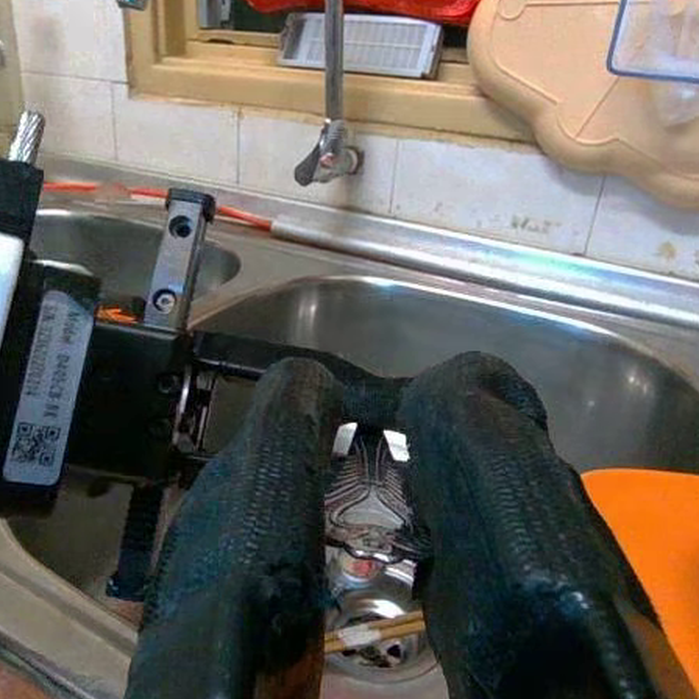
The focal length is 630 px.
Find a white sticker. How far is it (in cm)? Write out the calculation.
Location: (35, 451)
Opposite edges: (28, 483), (70, 297)
Size in the image = √((70 - 28)² + (483 - 297)²) = 191 px
True size ≈ 3.9 cm
Depth = focal length · true size / size in the image = 630 · 3.9 / 191 = 12.9 cm
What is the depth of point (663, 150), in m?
0.47
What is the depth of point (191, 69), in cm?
70.1
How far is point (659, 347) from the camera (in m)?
0.45
